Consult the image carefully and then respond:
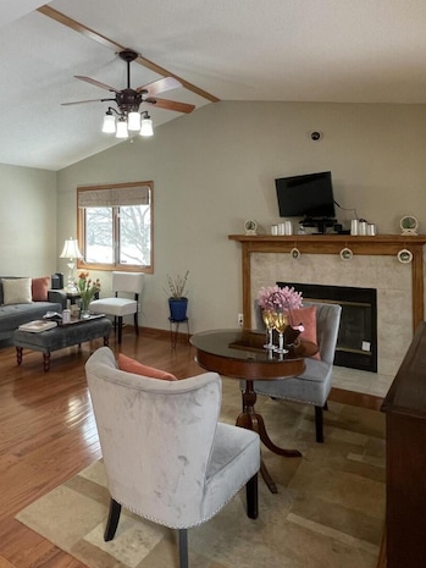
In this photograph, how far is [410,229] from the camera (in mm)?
4740

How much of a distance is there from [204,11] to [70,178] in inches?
187

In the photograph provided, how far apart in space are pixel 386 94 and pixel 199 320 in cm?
347

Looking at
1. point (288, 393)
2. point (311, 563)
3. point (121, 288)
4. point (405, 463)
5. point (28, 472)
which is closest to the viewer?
point (405, 463)

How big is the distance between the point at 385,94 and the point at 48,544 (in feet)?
14.8

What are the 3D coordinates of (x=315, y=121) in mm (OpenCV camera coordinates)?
(1159, -1925, 5063)

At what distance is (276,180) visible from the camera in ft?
17.2

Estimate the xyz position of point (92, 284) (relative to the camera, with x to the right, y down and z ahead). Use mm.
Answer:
(-1928, -37, 6655)

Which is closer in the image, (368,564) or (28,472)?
(368,564)

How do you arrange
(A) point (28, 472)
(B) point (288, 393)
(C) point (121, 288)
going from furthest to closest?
(C) point (121, 288)
(B) point (288, 393)
(A) point (28, 472)

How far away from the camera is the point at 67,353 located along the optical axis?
5.33 meters

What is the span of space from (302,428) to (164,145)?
4.13 meters

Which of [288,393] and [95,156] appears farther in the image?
[95,156]

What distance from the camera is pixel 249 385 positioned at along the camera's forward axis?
2.91 metres

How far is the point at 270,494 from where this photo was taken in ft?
8.85

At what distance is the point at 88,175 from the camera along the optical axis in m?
6.74

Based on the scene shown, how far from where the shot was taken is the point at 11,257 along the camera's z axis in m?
6.43

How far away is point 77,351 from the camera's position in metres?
5.44

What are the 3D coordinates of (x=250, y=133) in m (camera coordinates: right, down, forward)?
(0.45, -1.94, 5.43)

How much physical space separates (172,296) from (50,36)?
375 cm

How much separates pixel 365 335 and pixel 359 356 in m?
0.24

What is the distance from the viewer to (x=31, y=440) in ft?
10.2

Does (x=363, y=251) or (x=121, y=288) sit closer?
(x=363, y=251)
